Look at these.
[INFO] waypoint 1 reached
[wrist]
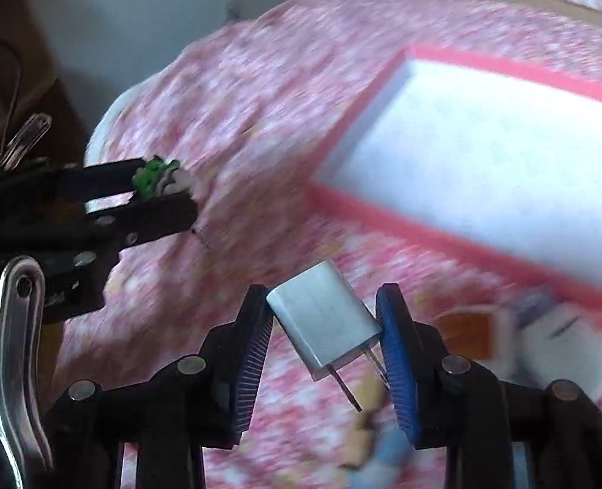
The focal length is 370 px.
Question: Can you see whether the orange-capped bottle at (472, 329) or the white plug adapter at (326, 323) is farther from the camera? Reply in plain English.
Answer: That's the orange-capped bottle.

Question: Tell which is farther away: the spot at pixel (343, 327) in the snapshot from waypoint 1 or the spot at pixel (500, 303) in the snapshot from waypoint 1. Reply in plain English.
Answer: It's the spot at pixel (500, 303) in the snapshot from waypoint 1.

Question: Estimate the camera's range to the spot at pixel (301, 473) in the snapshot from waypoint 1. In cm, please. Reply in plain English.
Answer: About 16.6 cm.

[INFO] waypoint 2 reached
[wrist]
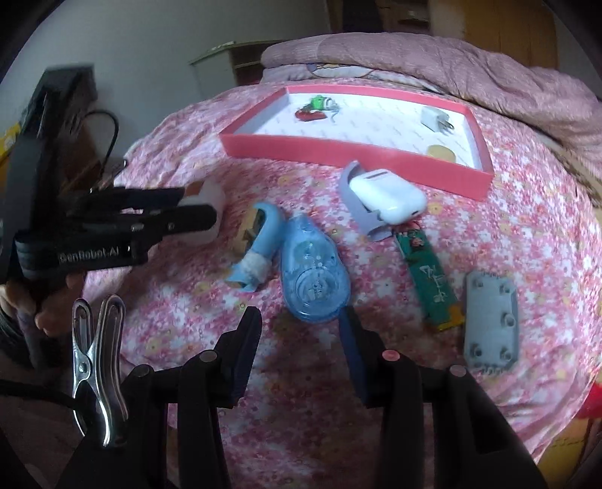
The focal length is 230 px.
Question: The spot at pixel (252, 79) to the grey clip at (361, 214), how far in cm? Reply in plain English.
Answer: I get 160.5 cm.

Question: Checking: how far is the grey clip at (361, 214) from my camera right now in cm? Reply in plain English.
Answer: About 15.2 cm from the camera.

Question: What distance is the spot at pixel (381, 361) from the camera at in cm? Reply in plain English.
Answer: Close to 7.3 cm.

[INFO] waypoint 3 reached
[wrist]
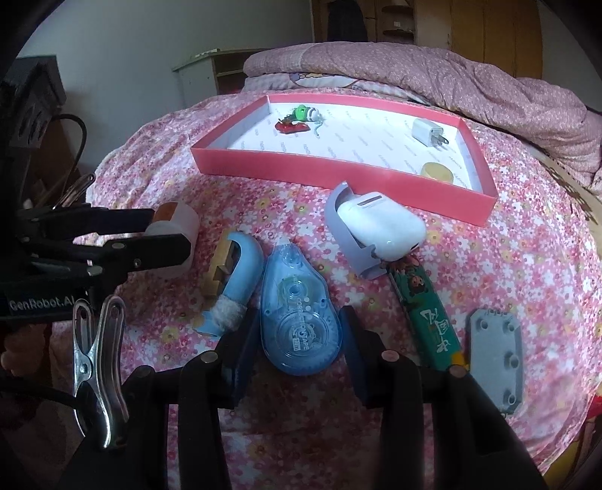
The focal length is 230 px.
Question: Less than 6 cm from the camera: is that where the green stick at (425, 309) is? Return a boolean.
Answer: false

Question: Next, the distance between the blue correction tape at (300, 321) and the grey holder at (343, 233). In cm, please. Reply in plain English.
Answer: 6.0 cm or so.

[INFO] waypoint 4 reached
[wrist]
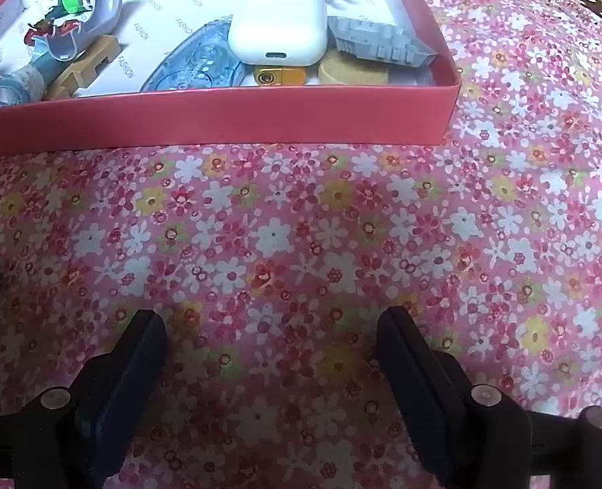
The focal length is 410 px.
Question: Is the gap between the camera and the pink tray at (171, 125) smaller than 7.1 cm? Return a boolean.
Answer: false

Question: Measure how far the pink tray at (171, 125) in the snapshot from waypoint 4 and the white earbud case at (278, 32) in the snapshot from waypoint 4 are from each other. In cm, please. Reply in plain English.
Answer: Around 5.8 cm, point to point.

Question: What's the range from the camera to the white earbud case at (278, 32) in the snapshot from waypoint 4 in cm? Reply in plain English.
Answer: The white earbud case at (278, 32) in the snapshot from waypoint 4 sits about 15.1 cm away.

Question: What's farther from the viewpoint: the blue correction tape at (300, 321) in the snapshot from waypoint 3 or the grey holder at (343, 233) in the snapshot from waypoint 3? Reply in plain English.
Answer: That's the grey holder.

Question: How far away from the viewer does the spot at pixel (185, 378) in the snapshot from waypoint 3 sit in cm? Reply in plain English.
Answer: Close to 6.2 cm.

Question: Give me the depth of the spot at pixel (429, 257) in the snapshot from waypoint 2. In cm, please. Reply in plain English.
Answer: Somewhere near 13.1 cm.

